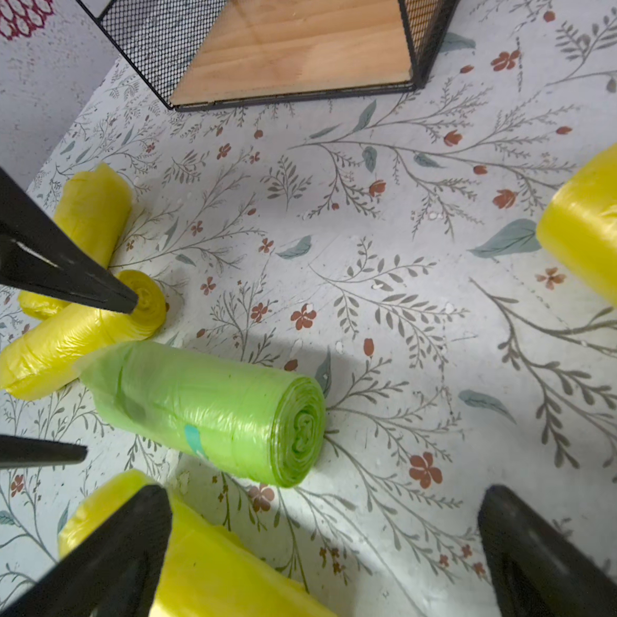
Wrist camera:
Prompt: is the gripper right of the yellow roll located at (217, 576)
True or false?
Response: true

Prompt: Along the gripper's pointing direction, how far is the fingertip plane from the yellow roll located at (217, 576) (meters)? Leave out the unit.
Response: 0.019

